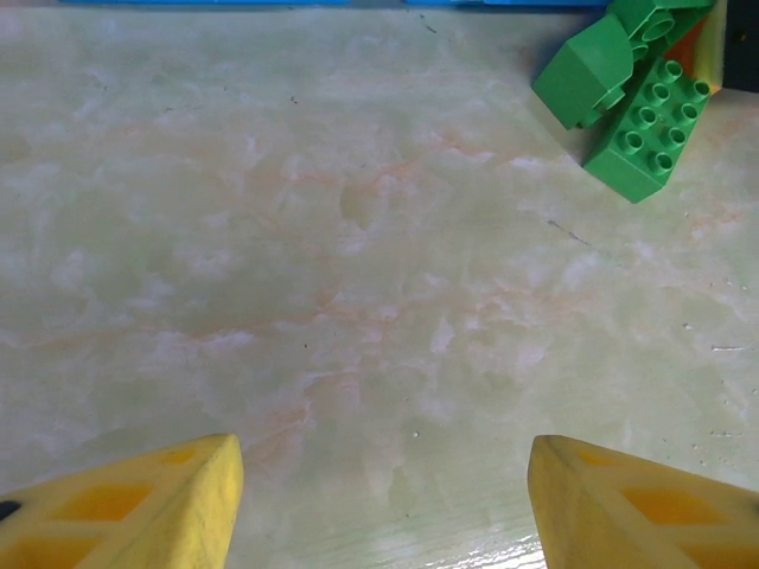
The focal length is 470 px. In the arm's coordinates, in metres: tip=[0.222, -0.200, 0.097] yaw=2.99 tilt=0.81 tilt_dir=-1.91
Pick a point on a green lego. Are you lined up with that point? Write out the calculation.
Green lego: at (636, 154)
Where the gripper would land if it went straight down: (341, 425)
Error right in the picture ≈ 0.124 m
Error up in the picture ≈ 0.117 m
Picture right, in the arm's axes = (cos(yaw), sin(yaw)) = (cos(2.99), sin(2.99)) = (-0.989, 0.151)
Picture up, in the arm's axes = (-sin(yaw), cos(yaw)) = (-0.151, -0.989)
Move = error right × picture right + error up × picture up = 0.124 × (-0.989, 0.151) + 0.117 × (-0.151, -0.989) = (-0.140, -0.097) m
New position = tip + move = (0.222, -0.200) + (-0.140, -0.097) = (0.082, -0.297) m
Distance to move = √((-0.140)² + (-0.097)²) = 0.170 m
Lined up (within 0.02 m)? 0.170 ≥ 0.02, so no
